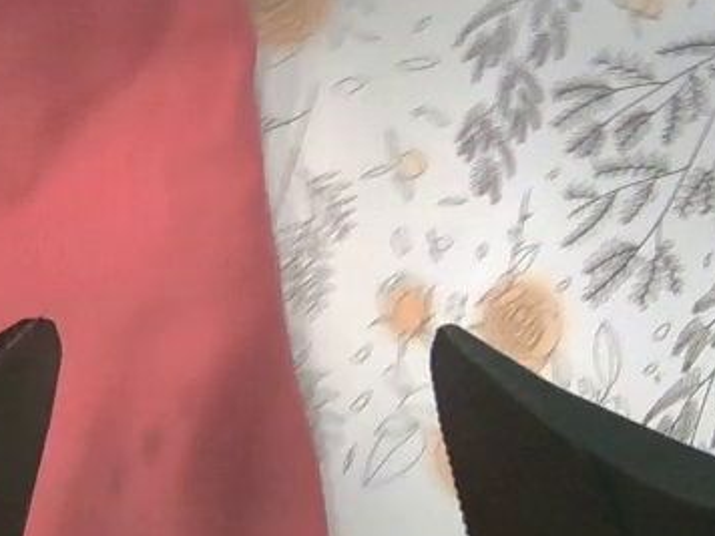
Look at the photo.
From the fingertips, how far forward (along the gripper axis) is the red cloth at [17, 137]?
10.7 cm
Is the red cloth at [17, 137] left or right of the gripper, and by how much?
left: 7.3 cm
